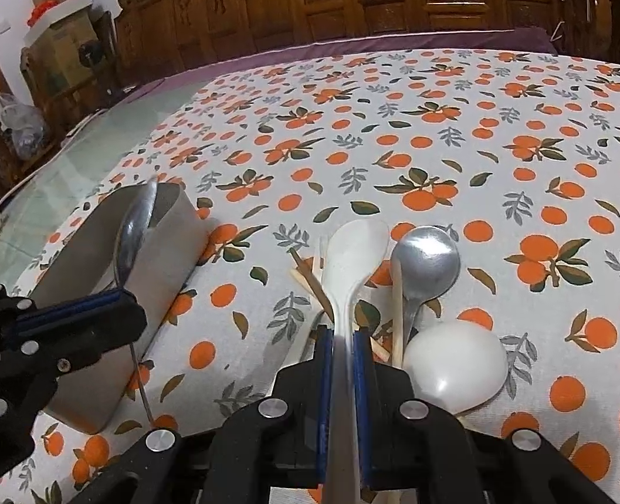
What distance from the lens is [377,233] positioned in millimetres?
167

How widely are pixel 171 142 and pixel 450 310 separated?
18.81 inches

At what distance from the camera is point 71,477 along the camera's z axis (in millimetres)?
178

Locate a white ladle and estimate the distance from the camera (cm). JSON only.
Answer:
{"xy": [453, 364], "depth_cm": 15.4}

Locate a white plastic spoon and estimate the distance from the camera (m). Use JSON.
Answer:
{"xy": [353, 259], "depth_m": 0.156}

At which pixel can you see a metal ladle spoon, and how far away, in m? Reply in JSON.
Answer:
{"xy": [424, 264], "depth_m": 0.205}

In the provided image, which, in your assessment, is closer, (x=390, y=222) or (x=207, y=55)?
(x=390, y=222)

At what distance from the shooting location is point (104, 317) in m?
0.118

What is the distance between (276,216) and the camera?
0.995 ft

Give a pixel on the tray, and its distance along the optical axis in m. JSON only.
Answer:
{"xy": [174, 244], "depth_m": 0.265}

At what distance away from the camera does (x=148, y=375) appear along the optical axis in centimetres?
22.5

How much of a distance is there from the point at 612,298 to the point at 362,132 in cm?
28.6

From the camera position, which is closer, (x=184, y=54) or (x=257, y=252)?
(x=257, y=252)

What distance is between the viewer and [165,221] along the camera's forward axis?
254 mm

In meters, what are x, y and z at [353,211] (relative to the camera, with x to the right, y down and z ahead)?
(0.034, -0.032, 0.279)

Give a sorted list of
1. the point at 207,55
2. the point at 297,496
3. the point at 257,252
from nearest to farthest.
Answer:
the point at 297,496 < the point at 257,252 < the point at 207,55

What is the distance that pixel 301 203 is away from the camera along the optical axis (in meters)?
0.306

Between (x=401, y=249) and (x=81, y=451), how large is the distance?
0.878ft

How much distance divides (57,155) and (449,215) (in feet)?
3.344

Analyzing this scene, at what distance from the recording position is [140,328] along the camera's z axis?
0.131 metres

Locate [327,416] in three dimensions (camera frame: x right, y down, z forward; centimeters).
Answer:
(0.3, 3.9, 8.0)
